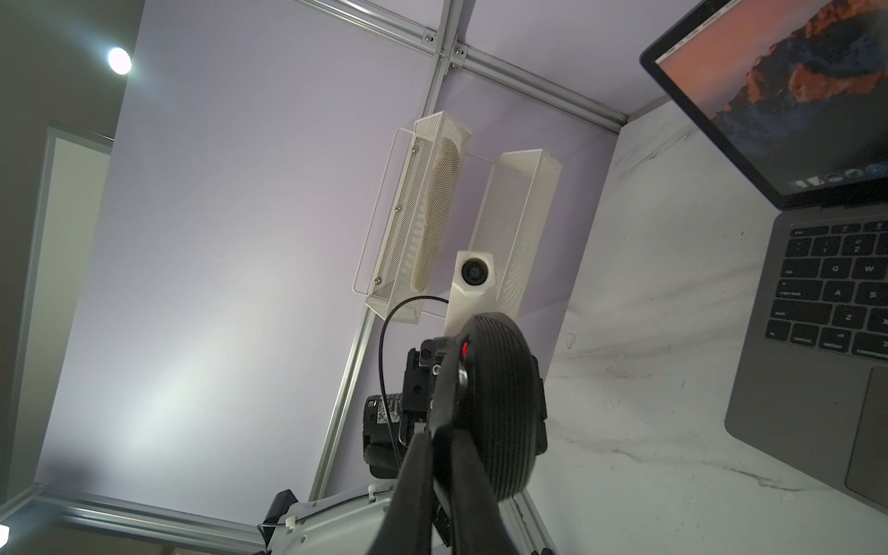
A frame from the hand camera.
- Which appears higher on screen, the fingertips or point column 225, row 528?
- In the picture, the fingertips appear higher than point column 225, row 528.
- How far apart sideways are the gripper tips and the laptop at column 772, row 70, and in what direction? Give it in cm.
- Something like 24.6 cm to the right.
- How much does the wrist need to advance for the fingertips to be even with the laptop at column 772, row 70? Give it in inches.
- Roughly 8.2 in ahead of the tips.
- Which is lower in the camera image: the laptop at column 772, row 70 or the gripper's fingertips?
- The gripper's fingertips are lower in the camera image.
